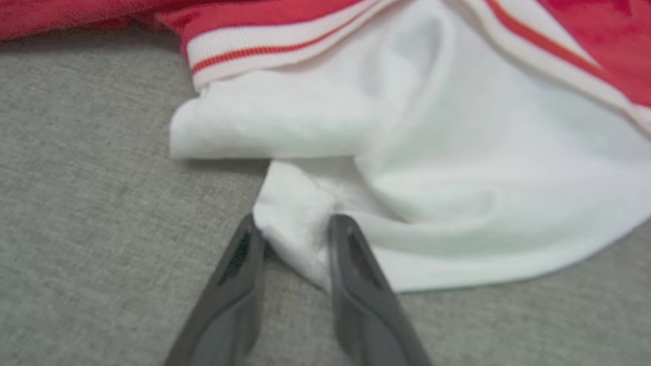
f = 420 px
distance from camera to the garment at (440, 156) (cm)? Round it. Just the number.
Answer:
10
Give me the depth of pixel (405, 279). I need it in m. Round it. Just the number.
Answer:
0.09
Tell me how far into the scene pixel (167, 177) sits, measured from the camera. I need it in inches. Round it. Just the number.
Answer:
4
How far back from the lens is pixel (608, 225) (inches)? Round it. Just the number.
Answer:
4
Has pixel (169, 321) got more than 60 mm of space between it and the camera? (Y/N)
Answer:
Y
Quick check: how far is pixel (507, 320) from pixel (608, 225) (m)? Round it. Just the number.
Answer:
0.04
